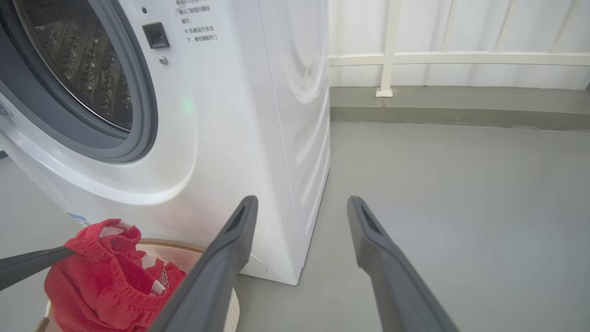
Prompt: Distance of the surface at (335, 54) relative to the surface at (503, 309)?
Response: 90.1 centimetres

Prompt: At which pixel can you see the white railing, and how far away, in cm? Answer "none" if you can't see it.
Response: (387, 60), 84.5 centimetres

